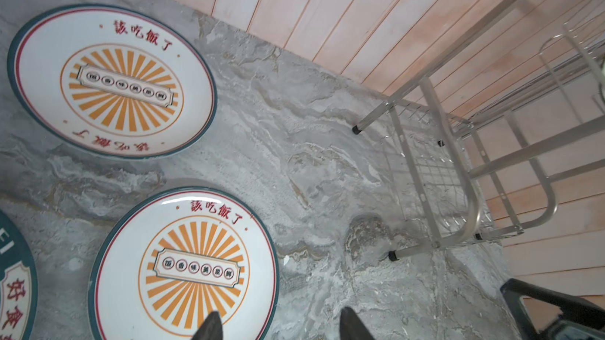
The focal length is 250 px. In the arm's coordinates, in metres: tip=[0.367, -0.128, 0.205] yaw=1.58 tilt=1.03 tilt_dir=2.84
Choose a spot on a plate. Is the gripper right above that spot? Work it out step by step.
Plate: at (112, 81)
Going straight down, the gripper lands at: (190, 323)
Error right in the picture ≈ -0.128 m
Error up in the picture ≈ 0.235 m
Picture right, in the arm's axes = (cos(yaw), sin(yaw)) = (cos(1.58), sin(1.58)) = (-0.009, 1.000)
Picture up, in the arm's axes = (-sin(yaw), cos(yaw)) = (-1.000, -0.009)
Move = error right · picture right + error up · picture up = -0.128 · (-0.009, 1.000) + 0.235 · (-1.000, -0.009) = (-0.234, -0.130) m
Target = tip + move = (0.367, -0.128) + (-0.234, -0.130) = (0.133, -0.258) m
Length of the move = √((-0.234)² + (-0.130)²) = 0.268 m
Lined up (within 0.02 m)? 0.268 ≥ 0.02, so no
